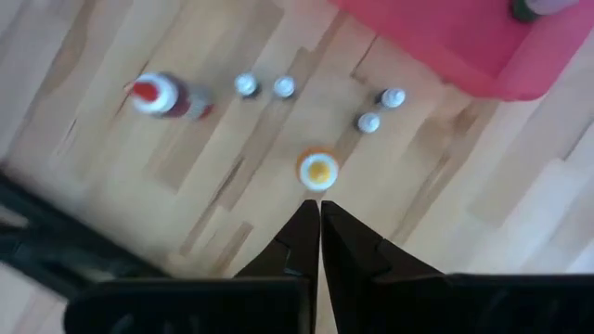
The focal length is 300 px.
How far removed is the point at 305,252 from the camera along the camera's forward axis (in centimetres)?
6.8

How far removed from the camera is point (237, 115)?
12.13 inches

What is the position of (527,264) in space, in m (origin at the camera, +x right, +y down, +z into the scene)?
(0.247, 0.105, 0.318)

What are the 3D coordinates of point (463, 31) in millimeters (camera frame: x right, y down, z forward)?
(165, -133, 293)

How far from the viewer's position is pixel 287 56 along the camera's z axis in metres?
0.300

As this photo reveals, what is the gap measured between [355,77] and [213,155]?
16.5cm

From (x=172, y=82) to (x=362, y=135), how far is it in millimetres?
183

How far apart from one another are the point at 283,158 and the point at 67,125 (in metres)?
0.229

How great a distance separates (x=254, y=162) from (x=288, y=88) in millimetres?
89

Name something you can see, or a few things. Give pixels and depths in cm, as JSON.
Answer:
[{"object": "orange-capped bottle", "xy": [316, 171], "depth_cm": 20.9}]

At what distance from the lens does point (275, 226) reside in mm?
320

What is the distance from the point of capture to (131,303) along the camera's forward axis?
1.39 inches

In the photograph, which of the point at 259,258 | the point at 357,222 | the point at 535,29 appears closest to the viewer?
the point at 259,258

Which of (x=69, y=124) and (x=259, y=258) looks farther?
(x=69, y=124)

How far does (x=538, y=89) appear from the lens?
0.244 metres

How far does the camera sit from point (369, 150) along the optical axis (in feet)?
1.013

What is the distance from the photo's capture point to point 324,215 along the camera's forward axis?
0.093m

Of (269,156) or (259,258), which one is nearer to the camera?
(259,258)
